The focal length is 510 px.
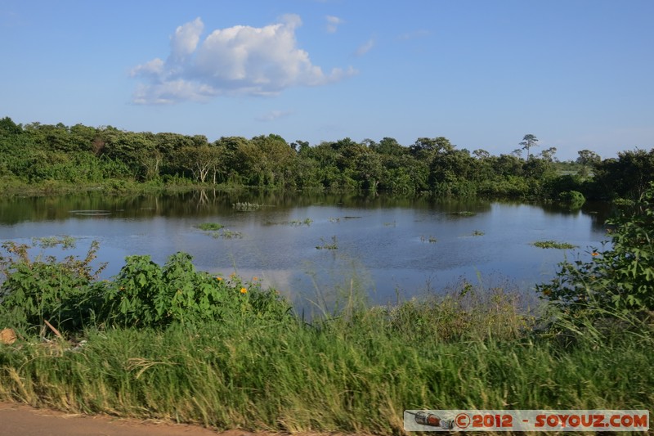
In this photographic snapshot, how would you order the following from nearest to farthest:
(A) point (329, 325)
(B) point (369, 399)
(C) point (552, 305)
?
(B) point (369, 399), (A) point (329, 325), (C) point (552, 305)

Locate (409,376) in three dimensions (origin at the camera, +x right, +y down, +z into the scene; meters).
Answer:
(0.41, 0.79, 2.54)

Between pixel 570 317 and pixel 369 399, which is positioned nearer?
pixel 369 399

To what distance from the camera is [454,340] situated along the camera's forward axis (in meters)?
3.93

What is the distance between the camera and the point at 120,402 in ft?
8.57

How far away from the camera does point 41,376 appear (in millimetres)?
2865

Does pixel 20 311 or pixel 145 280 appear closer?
pixel 145 280

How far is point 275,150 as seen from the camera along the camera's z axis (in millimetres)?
48031

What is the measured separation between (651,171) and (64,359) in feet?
116

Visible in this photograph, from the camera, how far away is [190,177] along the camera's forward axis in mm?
47969

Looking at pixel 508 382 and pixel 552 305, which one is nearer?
pixel 508 382

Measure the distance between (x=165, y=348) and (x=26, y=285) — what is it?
290 cm

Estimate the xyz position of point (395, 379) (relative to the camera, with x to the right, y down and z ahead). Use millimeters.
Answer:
(343, 808, 2566)

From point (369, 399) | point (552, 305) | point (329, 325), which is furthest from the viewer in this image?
point (552, 305)

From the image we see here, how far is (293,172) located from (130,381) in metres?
47.3

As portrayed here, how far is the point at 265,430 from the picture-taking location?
2.38 m

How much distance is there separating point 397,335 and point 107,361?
1.75 meters

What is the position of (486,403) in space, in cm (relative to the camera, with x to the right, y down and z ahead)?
(72, 84, 233)

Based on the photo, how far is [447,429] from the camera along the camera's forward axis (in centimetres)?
223

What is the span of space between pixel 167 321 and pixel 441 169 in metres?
45.2

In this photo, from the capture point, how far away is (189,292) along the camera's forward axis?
3.86 m

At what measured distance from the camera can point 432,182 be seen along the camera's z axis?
4803 cm

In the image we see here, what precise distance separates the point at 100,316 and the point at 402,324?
2553 millimetres
